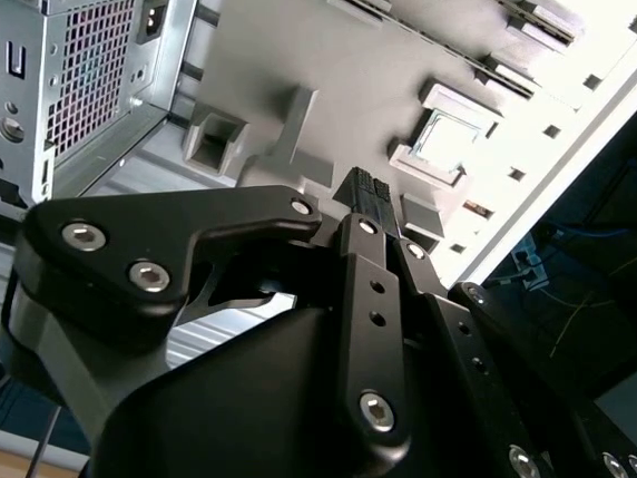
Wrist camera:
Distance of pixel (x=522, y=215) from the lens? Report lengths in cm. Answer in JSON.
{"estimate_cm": 36.0}

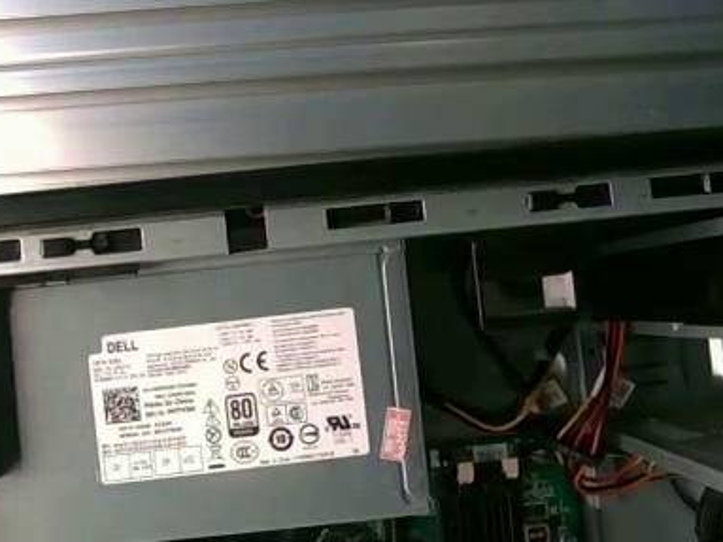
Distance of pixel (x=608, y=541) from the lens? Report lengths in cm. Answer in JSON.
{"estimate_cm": 37.2}

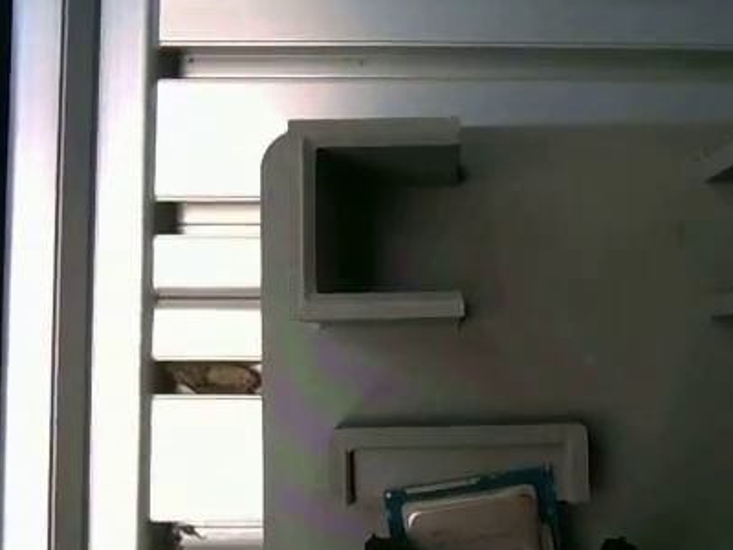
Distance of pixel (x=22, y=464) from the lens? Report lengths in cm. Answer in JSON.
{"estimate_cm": 18.7}

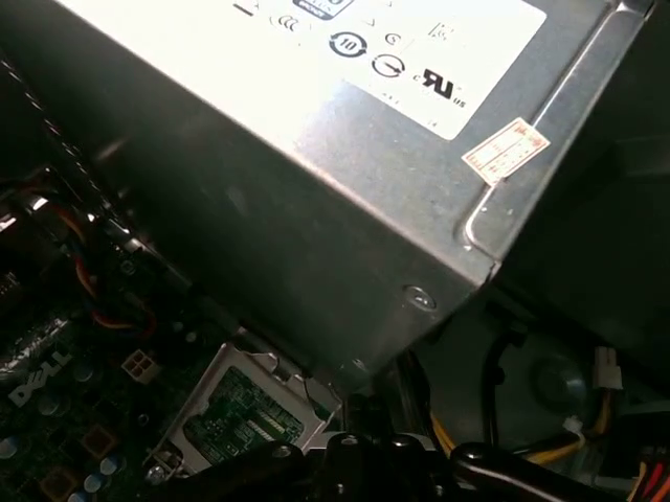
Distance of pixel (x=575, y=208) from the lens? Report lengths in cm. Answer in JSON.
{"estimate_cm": 15.7}

